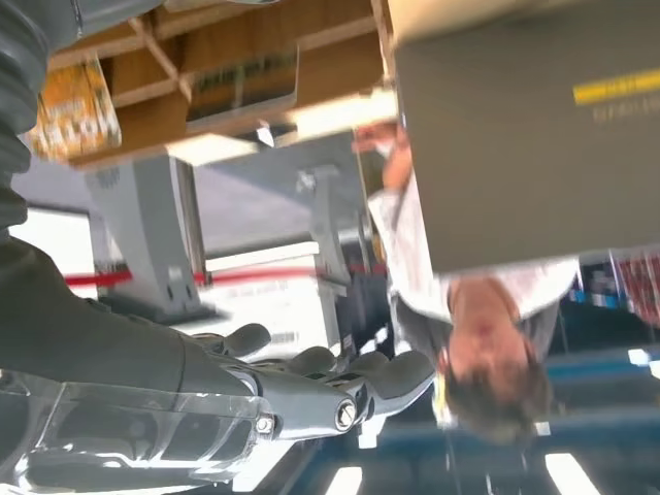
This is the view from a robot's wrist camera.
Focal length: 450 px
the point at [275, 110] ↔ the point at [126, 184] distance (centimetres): 137.2
